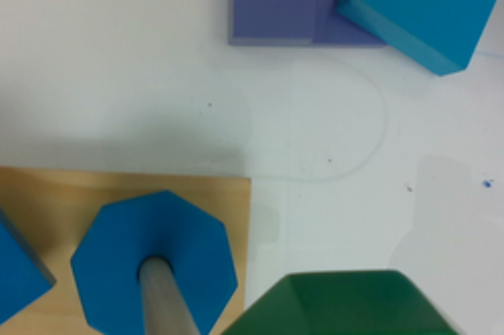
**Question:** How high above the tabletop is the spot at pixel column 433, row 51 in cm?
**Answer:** It's 2 cm up.

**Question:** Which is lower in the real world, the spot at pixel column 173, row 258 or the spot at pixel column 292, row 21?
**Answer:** The spot at pixel column 292, row 21 is lower.

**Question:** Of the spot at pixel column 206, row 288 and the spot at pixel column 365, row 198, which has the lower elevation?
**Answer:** The spot at pixel column 365, row 198 is lower.

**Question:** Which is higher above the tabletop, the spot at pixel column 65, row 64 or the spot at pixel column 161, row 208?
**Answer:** The spot at pixel column 161, row 208 is higher.

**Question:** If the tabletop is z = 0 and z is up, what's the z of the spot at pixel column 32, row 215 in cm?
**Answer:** It's 2 cm up.

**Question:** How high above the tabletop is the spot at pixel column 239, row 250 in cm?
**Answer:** Its height is 2 cm.

